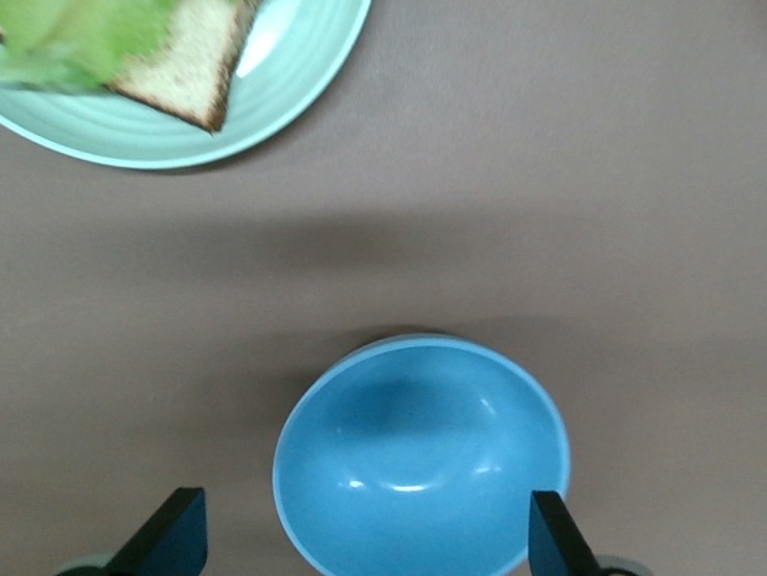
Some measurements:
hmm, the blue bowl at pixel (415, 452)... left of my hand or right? It's right for the blue bowl at pixel (415, 452).
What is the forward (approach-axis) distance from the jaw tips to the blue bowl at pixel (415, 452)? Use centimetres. Around 11.9 centimetres to go.
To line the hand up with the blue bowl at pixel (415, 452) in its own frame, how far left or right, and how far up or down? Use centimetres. The gripper should go 1.6 centimetres to the right and 3.0 centimetres down.
